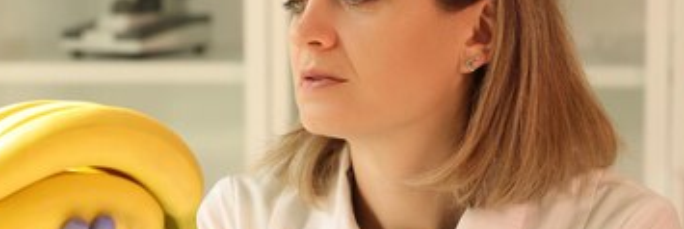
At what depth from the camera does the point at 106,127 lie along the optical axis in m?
1.23

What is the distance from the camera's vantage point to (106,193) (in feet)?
4.01

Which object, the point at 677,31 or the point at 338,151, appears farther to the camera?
the point at 677,31

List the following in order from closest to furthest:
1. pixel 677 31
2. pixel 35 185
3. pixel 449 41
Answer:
pixel 35 185 < pixel 449 41 < pixel 677 31

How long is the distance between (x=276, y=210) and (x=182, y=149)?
44cm

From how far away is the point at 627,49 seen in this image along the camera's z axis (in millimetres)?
2719

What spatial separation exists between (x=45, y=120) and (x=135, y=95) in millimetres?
1717

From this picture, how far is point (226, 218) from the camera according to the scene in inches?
68.2

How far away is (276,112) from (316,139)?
3.04ft

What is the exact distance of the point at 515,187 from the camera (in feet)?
5.40

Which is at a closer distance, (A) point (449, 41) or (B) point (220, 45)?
(A) point (449, 41)

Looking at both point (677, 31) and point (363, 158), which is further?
point (677, 31)

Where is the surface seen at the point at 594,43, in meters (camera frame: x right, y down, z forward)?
(0.41, -0.12, 2.73)

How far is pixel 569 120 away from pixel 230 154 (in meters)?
1.29

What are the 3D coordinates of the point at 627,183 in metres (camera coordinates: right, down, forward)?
(0.28, 0.07, 1.67)

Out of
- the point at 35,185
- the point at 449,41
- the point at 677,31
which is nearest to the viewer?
the point at 35,185

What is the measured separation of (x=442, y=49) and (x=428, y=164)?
0.12 meters

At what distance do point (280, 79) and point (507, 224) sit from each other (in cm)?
107

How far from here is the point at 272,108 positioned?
2.67m

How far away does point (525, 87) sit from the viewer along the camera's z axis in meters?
1.62

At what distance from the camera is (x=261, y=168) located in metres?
1.79

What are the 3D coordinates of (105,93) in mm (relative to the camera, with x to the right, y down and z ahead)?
(-413, -37, 2881)

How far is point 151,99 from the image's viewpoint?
292 centimetres
